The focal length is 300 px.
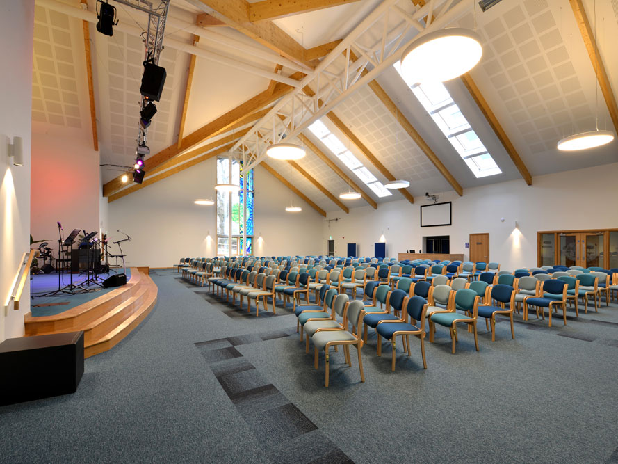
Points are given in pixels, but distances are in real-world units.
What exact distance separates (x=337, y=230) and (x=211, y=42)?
16.0 m

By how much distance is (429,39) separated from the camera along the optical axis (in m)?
3.37

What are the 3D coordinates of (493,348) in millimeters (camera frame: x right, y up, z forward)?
(2673, -1684, 4240)

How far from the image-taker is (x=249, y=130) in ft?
51.5

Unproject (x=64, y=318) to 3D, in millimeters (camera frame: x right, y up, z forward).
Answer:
(-3241, -1143, 4115)

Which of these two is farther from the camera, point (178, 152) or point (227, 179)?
point (227, 179)

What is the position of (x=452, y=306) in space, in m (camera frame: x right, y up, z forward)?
(2.19, -1.14, 4.52)

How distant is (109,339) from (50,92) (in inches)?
309

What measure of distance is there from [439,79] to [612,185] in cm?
1025

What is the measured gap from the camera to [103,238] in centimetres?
1042

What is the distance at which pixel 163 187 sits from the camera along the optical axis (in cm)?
1776

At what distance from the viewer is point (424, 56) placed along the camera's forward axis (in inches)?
145

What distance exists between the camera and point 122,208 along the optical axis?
1688 cm

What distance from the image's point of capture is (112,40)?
7.15m

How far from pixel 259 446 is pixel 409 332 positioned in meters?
2.06

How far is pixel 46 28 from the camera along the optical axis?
6.84 m

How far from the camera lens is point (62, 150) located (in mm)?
9723

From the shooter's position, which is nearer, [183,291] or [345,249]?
[183,291]

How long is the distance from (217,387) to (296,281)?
167 inches

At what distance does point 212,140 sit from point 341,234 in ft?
36.3

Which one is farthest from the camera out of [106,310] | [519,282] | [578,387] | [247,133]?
[247,133]

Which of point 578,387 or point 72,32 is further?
point 72,32

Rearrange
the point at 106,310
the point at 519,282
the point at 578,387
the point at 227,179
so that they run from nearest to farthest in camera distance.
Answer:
the point at 578,387 → the point at 106,310 → the point at 519,282 → the point at 227,179
